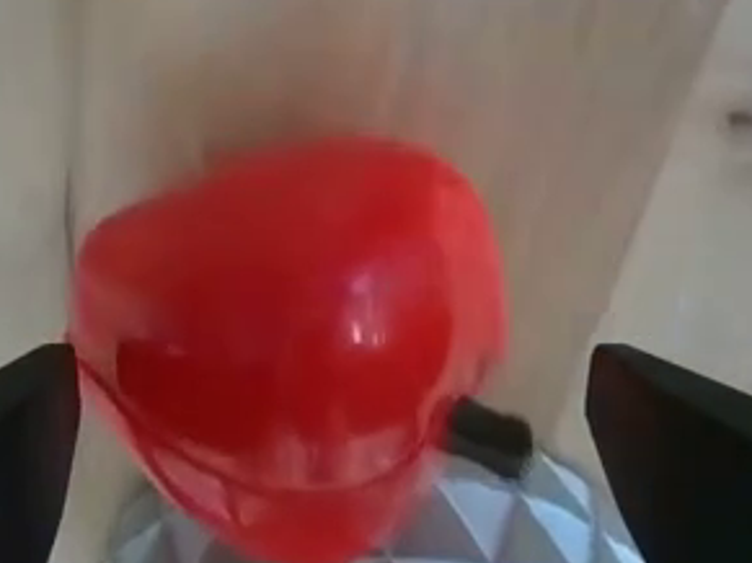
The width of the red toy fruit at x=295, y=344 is 5.4 cm.
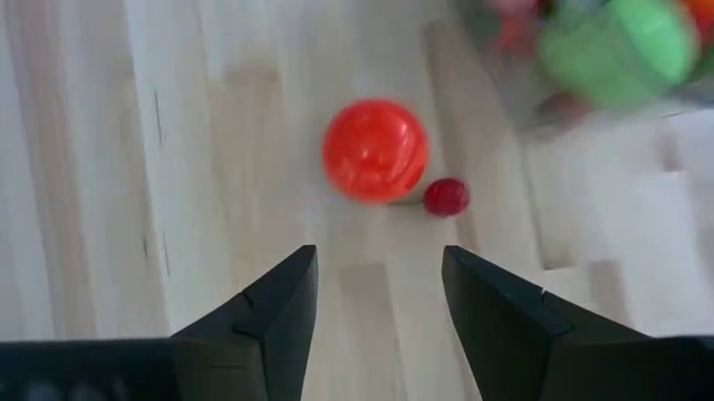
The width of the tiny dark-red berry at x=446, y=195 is 2.4 cm.
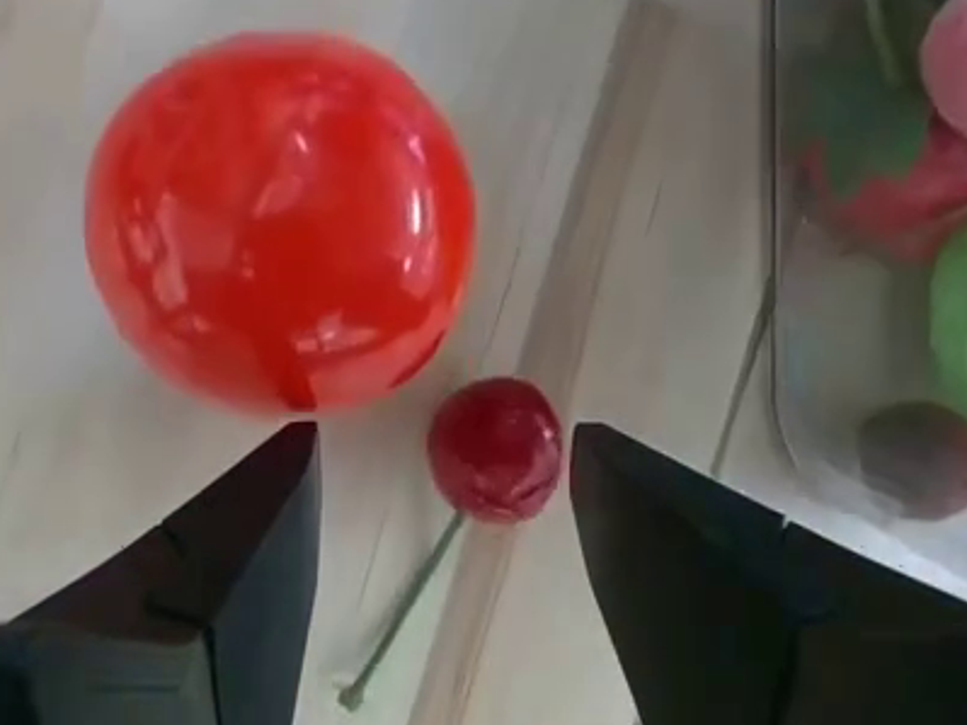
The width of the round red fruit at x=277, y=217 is 5.1 cm.
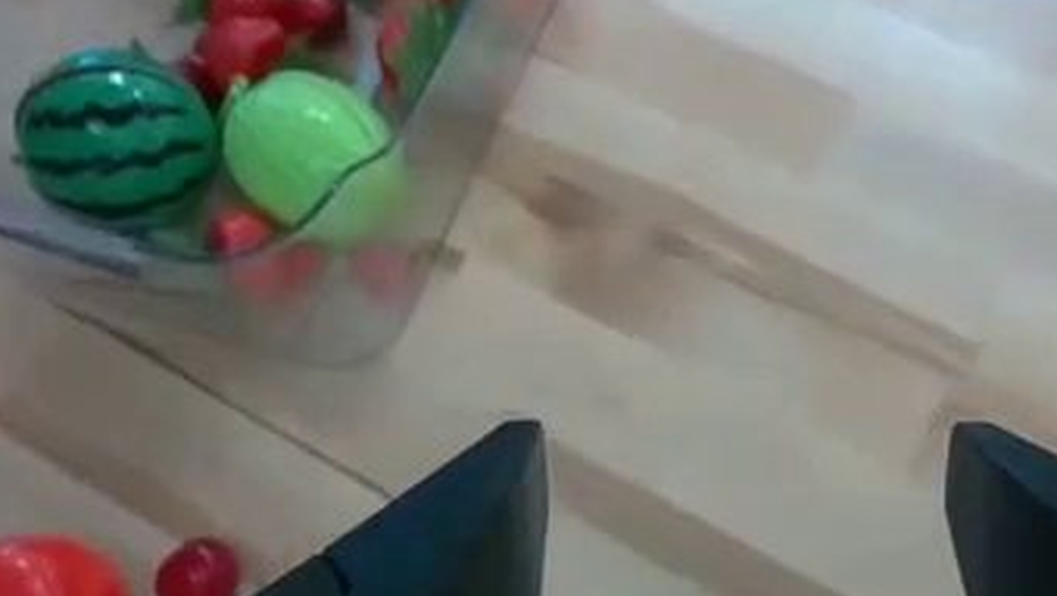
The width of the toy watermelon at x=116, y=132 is 5.8 cm.
